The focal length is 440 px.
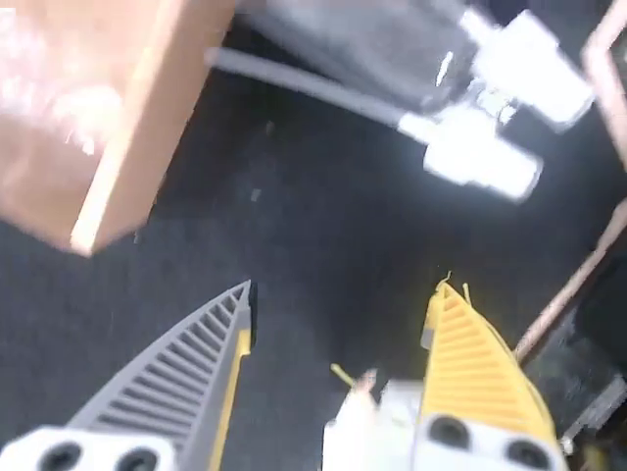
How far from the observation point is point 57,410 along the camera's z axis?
23.7cm

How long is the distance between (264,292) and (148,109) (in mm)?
101

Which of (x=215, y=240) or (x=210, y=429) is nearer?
(x=210, y=429)

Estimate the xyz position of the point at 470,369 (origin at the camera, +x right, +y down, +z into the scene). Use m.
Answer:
(0.036, 0.029, 0.094)

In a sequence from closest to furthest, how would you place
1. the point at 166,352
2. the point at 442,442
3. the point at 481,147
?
the point at 442,442 → the point at 166,352 → the point at 481,147

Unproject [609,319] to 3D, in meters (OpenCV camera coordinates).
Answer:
(0.137, 0.040, 0.199)

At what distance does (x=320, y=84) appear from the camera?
19.5 cm

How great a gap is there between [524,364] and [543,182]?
3.32 inches

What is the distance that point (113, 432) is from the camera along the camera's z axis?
3.02 inches

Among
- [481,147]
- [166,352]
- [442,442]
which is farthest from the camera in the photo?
[481,147]

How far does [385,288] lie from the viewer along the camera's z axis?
20.8 cm

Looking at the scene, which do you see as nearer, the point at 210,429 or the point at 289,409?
the point at 210,429

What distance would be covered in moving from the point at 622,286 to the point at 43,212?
24.5cm

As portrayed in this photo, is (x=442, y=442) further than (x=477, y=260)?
No

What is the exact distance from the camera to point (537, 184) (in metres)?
0.192

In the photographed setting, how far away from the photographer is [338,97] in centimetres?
19.5

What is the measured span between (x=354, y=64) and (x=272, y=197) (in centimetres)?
6.8

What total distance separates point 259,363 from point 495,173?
0.141 meters

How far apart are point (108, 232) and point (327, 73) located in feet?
0.366

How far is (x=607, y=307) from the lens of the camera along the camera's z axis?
0.198 metres

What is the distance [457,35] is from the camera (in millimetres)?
184

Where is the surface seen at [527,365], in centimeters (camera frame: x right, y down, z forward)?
(10.5, 6.3, 20.8)

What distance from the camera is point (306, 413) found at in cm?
22.3
